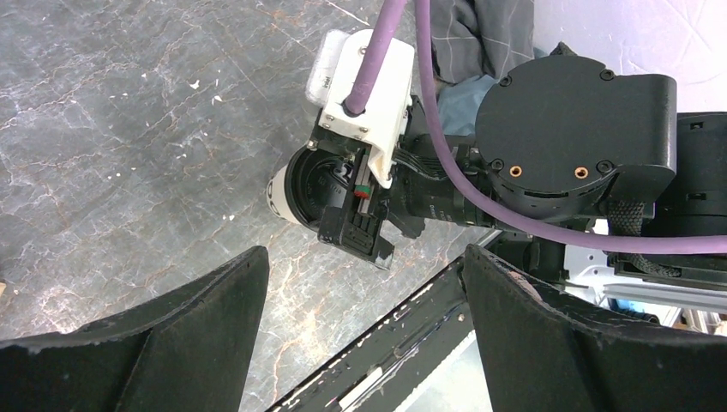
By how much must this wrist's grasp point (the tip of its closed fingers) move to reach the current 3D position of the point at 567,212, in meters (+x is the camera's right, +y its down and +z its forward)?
(0.088, -0.016, 0.010)

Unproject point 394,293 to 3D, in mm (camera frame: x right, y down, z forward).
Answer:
(35, 119, 516)

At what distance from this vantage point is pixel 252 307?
127 millimetres

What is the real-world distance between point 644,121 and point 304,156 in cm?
25.1

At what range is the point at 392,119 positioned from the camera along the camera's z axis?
174mm

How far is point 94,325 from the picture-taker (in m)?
0.077

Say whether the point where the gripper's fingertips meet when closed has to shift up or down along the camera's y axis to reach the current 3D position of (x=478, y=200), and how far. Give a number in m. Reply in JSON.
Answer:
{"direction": "up", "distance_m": 0.022}

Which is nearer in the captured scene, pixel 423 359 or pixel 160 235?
pixel 160 235

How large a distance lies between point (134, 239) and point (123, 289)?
0.048 metres

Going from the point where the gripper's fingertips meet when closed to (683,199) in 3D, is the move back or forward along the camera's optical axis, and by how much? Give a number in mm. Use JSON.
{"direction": "forward", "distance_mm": 21}

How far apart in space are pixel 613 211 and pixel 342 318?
0.361m

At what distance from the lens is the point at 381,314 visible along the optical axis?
19.74 inches

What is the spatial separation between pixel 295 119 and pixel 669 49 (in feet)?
1.986

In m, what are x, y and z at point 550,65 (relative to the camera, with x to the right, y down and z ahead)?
(0.070, -0.055, 0.142)

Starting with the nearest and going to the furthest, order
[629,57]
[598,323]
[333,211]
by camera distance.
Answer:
[598,323]
[333,211]
[629,57]

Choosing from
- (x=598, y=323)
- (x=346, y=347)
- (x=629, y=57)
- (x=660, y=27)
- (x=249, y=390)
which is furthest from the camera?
(x=629, y=57)

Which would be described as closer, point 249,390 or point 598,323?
point 598,323

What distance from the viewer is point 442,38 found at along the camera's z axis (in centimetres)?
58.2

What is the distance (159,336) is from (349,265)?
41.0 centimetres

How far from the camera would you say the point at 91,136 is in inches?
13.22

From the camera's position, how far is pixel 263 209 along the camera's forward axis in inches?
16.56

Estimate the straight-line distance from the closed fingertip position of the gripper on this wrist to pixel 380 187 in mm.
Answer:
77

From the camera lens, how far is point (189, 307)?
0.282 ft

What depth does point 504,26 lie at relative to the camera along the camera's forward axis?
0.585 m

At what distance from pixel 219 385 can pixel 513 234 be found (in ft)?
2.045

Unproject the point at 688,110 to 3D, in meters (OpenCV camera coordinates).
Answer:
(0.524, -0.159, 0.603)

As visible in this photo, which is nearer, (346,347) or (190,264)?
(190,264)
